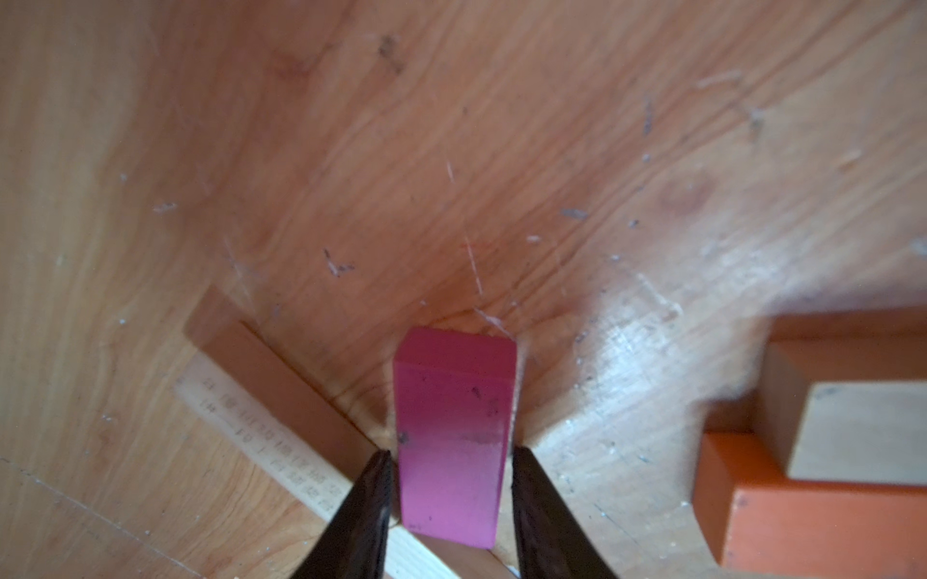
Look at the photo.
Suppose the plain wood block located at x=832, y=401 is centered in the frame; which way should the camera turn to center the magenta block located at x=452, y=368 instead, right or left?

left

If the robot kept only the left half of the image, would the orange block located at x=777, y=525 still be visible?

no

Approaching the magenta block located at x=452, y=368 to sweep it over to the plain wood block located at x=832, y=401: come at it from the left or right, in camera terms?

left

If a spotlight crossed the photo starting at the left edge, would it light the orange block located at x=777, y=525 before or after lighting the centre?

after

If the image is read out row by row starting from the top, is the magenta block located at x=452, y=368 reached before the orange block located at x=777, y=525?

yes

